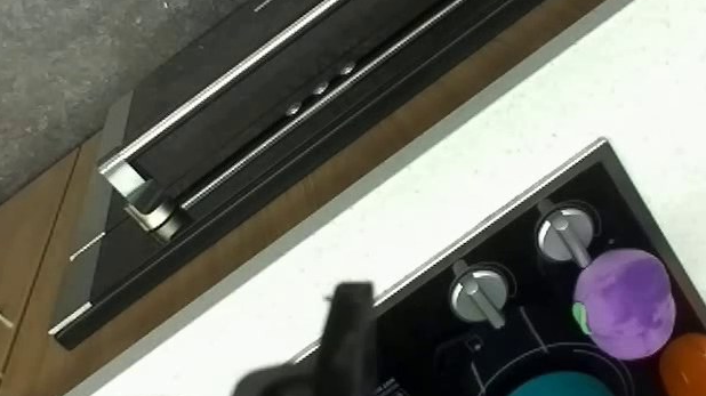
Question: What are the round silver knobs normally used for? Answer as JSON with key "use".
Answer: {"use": "adjusting the cooktop's heat"}

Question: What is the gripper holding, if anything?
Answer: Nothing visible

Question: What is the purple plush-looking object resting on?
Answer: The purple object is on the black cooktop.

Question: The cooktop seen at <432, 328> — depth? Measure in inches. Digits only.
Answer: 23.3

